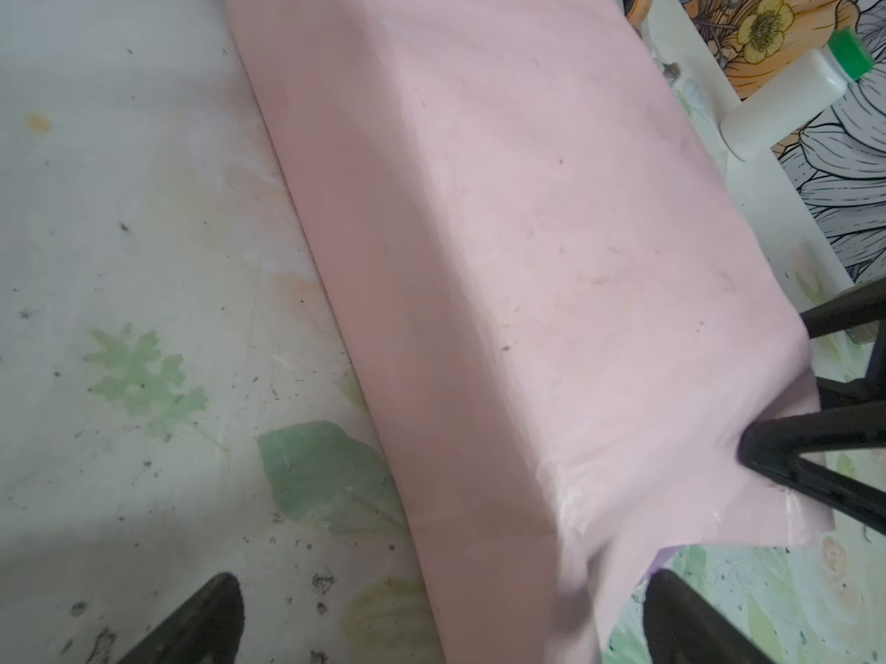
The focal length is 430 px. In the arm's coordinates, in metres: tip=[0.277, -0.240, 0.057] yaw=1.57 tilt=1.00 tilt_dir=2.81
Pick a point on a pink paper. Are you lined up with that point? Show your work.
Pink paper: at (573, 332)
Where the gripper would land if lowered straight down: (371, 597)
Error right in the picture ≈ 0.020 m
Error up in the picture ≈ 0.054 m
Picture right, in the arm's axes = (cos(yaw), sin(yaw)) = (cos(1.57), sin(1.57)) = (0.001, 1.000)
Picture up, in the arm's axes = (-sin(yaw), cos(yaw)) = (-1.000, 0.001)
Move = error right × picture right + error up × picture up = 0.020 × (0.001, 1.000) + 0.054 × (-1.000, 0.001) = (-0.054, 0.020) m
Target = tip + move = (0.277, -0.240) + (-0.054, 0.020) = (0.223, -0.220) m
Length of the move = √((-0.054)² + 0.020²) = 0.058 m
Lined up (within 0.02 m)? 0.058 ≥ 0.02, so no
